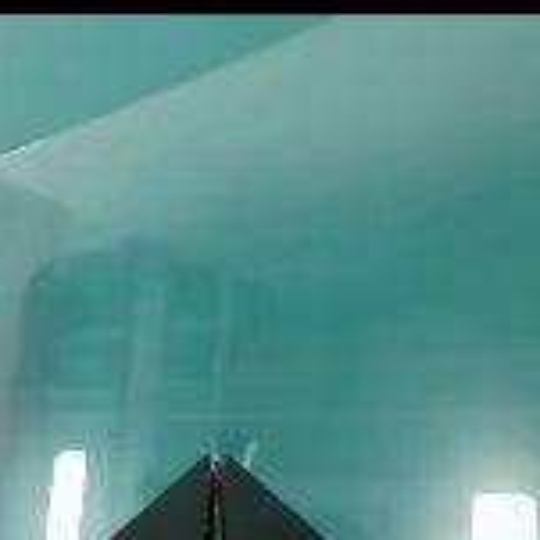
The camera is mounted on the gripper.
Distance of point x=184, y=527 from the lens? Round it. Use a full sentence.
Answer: The photo places point x=184, y=527 at a depth of 0.13 meters.
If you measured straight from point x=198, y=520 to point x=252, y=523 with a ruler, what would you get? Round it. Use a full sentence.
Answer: The vector from point x=198, y=520 to point x=252, y=523 has a length of 0.01 meters.
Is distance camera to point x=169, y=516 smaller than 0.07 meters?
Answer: No.
